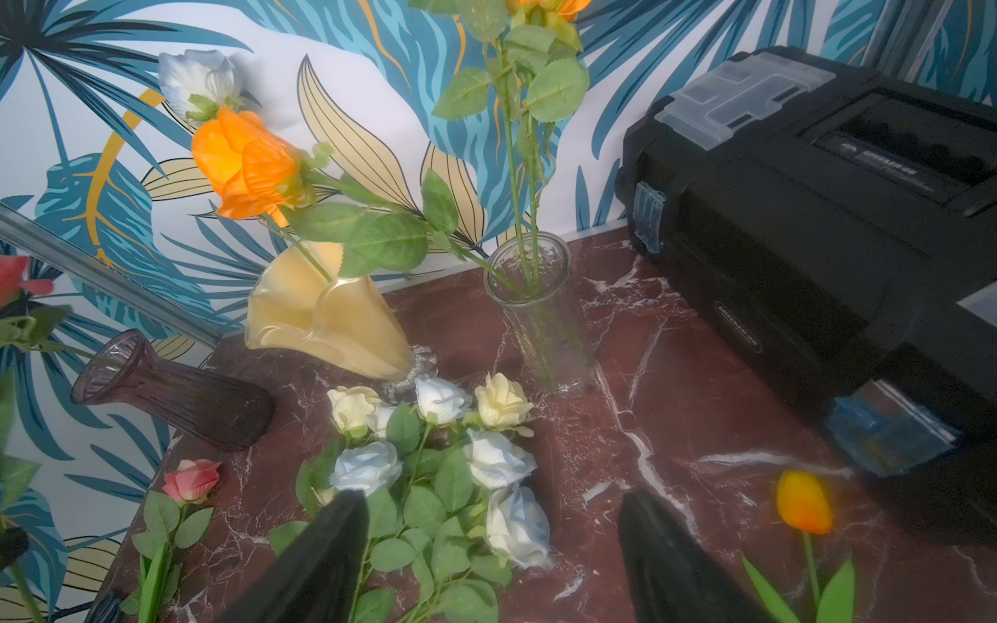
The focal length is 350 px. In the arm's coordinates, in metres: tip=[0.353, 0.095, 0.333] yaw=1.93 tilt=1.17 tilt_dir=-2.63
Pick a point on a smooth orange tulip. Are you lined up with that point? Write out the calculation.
Smooth orange tulip: at (801, 500)
Going straight down, the gripper lands at: (606, 582)
Gap right in the image ≈ 0.171 m
Gap up in the image ≈ 0.049 m
Image right, in the arm's axes = (cos(yaw), sin(yaw)) = (cos(1.93), sin(1.93)) = (-0.352, 0.936)
Image up, in the arm's axes = (-sin(yaw), cos(yaw)) = (-0.936, -0.352)
Move = gap right × image right + gap up × image up = 0.171 × (-0.352, 0.936) + 0.049 × (-0.936, -0.352) = (-0.106, 0.143) m
New position = tip + move = (0.353, 0.095) + (-0.106, 0.143) = (0.247, 0.238) m
Distance to move = √((-0.106)² + 0.143²) = 0.178 m
Lined up (within 0.02 m)? 0.178 ≥ 0.02, so no
